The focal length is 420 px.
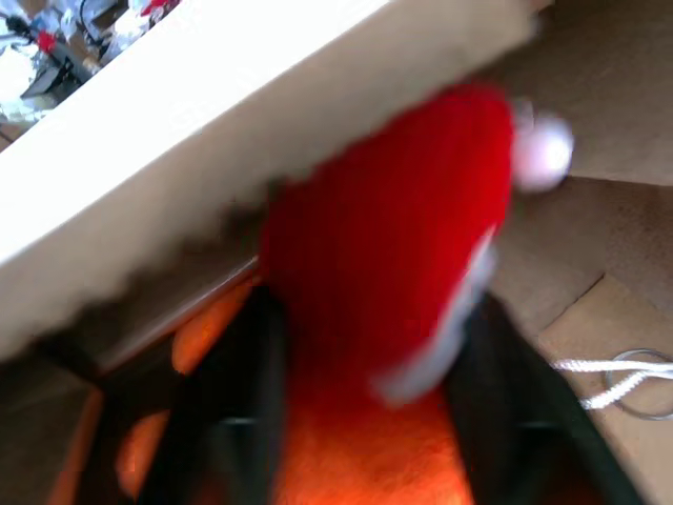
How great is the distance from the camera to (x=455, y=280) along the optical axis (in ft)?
0.199

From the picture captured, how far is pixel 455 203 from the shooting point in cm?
6.4

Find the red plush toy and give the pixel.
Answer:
[384, 275]

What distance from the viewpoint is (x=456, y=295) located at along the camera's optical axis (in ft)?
0.201

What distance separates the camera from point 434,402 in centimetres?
7.5

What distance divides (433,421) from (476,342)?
2.1cm

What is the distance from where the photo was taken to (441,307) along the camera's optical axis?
6.2cm

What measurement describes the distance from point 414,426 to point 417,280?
3.1 cm

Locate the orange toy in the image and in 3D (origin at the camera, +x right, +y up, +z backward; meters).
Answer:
[358,463], at (0.005, -0.040, -0.079)

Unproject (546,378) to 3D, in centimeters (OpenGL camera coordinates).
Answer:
(3.3, -2.0, -6.4)

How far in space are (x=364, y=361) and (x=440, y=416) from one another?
1.9 centimetres

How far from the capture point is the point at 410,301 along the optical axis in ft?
0.207

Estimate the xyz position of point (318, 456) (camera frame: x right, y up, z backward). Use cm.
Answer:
(-0.2, -4.0, -8.0)

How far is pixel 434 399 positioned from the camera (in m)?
0.075

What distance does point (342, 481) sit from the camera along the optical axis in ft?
0.262
